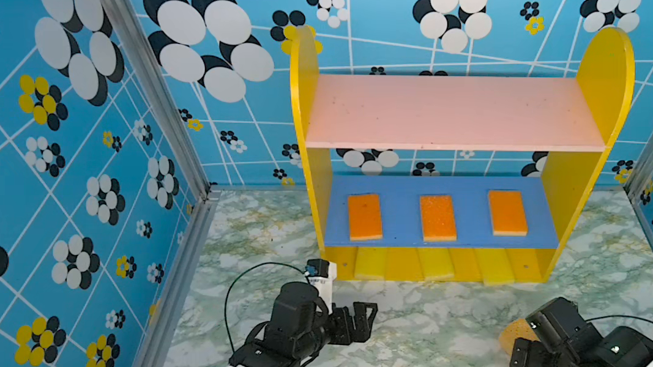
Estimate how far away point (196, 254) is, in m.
1.117
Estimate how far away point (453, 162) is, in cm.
121.4
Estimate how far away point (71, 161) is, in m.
0.775
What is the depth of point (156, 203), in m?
1.060
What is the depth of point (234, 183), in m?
1.268
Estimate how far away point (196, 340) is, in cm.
95.5
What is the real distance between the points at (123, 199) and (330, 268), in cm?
48.9
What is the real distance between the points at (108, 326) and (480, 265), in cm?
78.3
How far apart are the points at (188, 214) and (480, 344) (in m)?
0.830
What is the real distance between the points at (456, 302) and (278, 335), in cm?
48.2
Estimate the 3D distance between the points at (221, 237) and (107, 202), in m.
0.293
